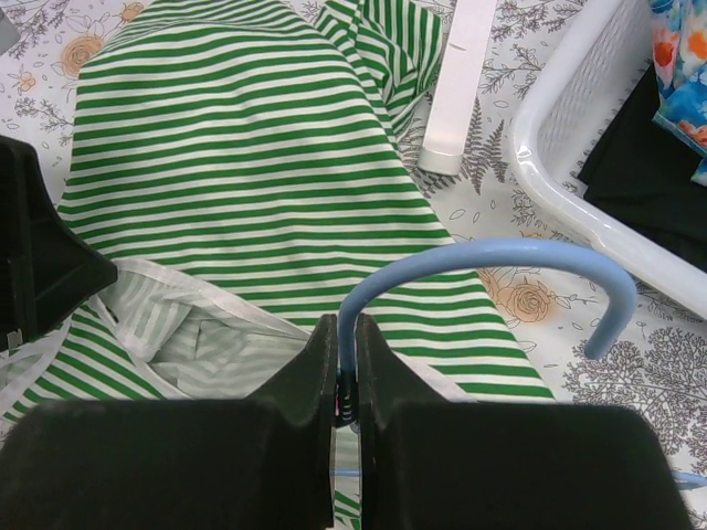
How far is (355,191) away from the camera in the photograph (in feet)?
0.876

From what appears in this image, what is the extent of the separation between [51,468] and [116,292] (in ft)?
0.963

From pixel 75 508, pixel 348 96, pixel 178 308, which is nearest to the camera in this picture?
pixel 75 508

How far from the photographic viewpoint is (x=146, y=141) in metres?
0.284

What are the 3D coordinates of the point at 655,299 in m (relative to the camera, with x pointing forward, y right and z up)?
(0.286, 0.201, -0.020)

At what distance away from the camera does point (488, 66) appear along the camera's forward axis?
32.7 cm

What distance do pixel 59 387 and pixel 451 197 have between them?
291mm

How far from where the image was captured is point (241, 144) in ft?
0.928

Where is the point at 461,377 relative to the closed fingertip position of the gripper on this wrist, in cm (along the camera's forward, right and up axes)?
(9.3, 6.1, -4.1)

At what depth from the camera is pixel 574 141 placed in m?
0.299

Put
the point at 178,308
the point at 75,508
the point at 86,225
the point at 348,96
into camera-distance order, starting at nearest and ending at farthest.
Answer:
the point at 75,508, the point at 348,96, the point at 178,308, the point at 86,225

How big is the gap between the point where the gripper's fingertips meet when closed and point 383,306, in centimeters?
11.8

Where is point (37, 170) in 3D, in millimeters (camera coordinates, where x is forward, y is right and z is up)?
(194, -143, 45)

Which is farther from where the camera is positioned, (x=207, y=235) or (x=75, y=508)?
(x=207, y=235)

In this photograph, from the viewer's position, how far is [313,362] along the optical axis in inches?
3.89

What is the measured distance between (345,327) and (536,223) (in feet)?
0.758

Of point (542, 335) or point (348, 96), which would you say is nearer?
point (348, 96)

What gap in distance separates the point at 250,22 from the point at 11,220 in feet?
0.625

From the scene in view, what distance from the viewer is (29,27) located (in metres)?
0.369

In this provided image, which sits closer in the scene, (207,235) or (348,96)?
(348,96)

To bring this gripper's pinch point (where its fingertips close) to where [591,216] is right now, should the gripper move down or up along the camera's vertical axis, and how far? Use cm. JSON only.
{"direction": "up", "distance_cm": 4.3}

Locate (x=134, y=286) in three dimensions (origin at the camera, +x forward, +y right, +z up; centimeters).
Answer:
(28.8, -14.6, -1.1)

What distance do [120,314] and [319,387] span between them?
25.0 centimetres

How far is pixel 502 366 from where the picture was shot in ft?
0.785

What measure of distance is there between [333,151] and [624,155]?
19.1 centimetres

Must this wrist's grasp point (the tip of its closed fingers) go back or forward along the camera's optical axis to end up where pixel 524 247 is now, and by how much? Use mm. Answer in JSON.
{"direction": "back", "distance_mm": 59}

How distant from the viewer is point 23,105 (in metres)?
0.355
